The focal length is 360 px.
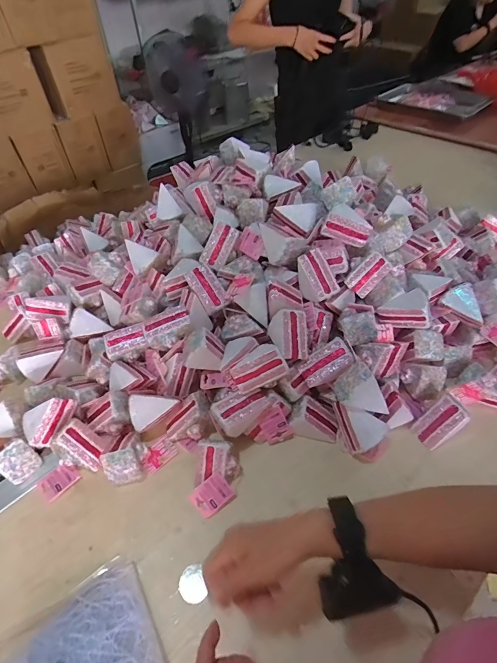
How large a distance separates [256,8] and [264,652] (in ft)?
6.991

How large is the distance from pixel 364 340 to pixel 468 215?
1.103m

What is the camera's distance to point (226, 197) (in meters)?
0.929

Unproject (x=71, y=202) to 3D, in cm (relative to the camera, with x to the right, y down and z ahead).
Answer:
(-84.8, -61.6, 172.9)

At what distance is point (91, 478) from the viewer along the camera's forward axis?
63.1cm

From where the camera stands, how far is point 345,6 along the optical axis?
1671 mm

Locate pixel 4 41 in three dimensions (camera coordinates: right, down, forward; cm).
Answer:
(-138.3, -164.4, 204.3)

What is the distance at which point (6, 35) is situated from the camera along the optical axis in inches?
80.39

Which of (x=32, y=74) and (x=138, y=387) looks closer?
(x=138, y=387)

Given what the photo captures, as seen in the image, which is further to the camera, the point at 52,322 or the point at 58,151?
the point at 58,151

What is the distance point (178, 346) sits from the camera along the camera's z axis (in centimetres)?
69.3

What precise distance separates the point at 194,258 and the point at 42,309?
36.6 centimetres

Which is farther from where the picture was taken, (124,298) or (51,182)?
(51,182)

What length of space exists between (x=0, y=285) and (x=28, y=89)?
6.089 ft

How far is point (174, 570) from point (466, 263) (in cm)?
101.3

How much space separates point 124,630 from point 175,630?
2.70 inches

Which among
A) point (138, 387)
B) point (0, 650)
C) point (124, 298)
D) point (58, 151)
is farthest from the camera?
point (58, 151)

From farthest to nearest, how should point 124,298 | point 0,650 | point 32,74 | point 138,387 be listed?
1. point 32,74
2. point 124,298
3. point 138,387
4. point 0,650

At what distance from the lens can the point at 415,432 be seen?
0.698 meters

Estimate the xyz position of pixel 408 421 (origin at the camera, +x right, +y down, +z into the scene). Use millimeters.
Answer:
(308, 174, 696)

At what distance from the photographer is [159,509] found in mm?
599

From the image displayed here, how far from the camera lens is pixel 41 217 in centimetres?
168.5

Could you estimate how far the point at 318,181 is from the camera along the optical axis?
3.236 ft
